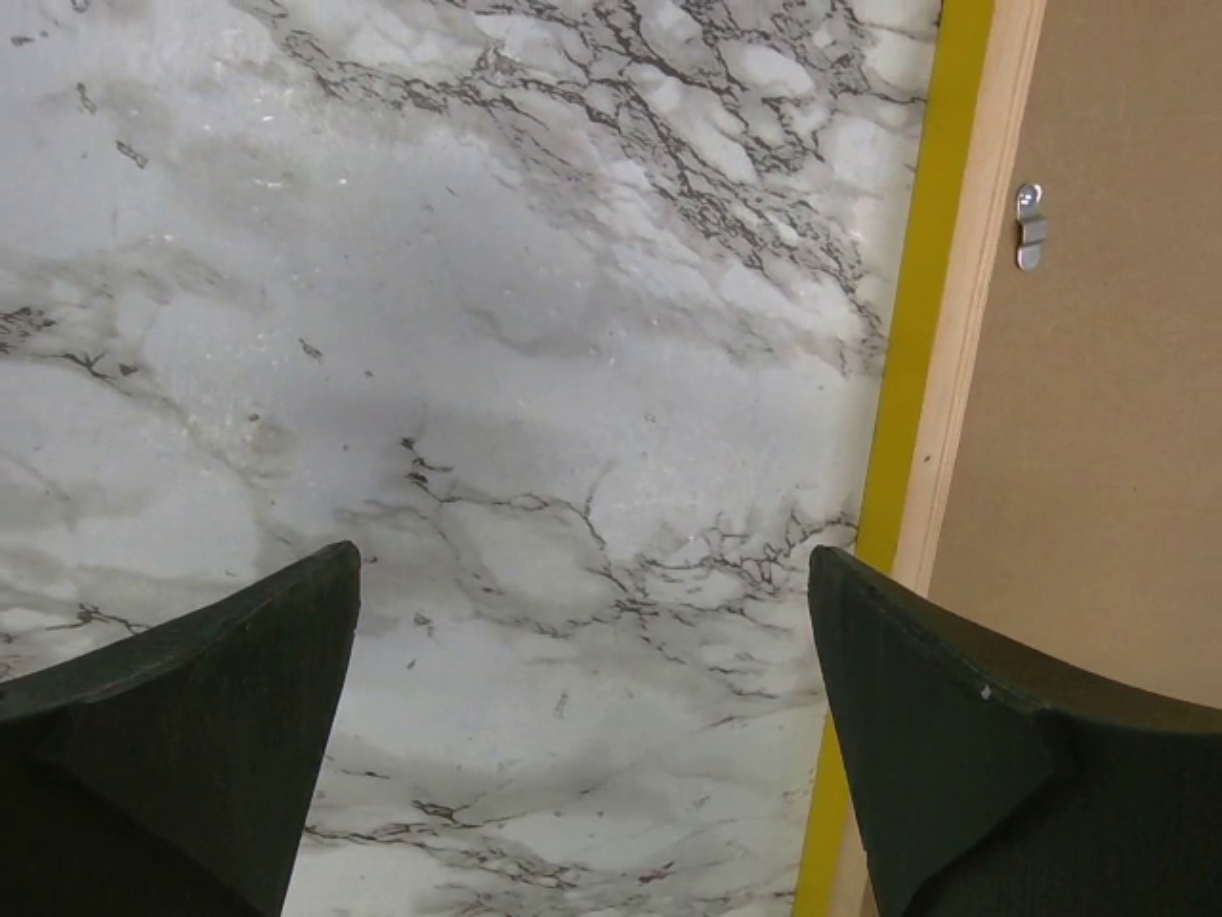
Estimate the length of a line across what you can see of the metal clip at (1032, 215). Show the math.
True size ≈ 2.4 cm
Endpoints: (1032, 184), (1032, 268)
Size in pixels = 268 - 184 = 84 px
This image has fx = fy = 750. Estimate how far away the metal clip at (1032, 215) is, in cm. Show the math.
Depth = focal length * true size / size in pixels = 750 * 2.4 / 84 = 21.4 cm
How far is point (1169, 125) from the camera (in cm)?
22.0
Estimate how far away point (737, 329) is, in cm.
21.0
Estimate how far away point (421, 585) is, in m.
0.211
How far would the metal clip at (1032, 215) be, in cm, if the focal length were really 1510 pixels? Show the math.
Depth = focal length * true size / size in pixels = 1510 * 2.4 / 84 = 43.1 cm
